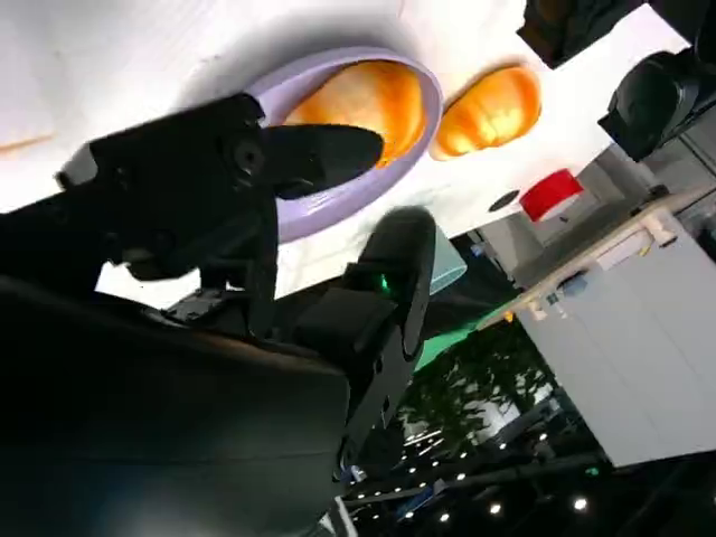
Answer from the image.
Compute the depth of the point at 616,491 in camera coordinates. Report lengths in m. It's roughly 3.636 meters from the lens.
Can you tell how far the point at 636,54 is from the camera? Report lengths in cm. It's 46.2 centimeters away.
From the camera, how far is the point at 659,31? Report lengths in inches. It's roughly 17.3 inches from the lens.
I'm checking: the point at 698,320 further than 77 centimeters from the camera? Yes.
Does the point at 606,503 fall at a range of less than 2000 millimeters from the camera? No.
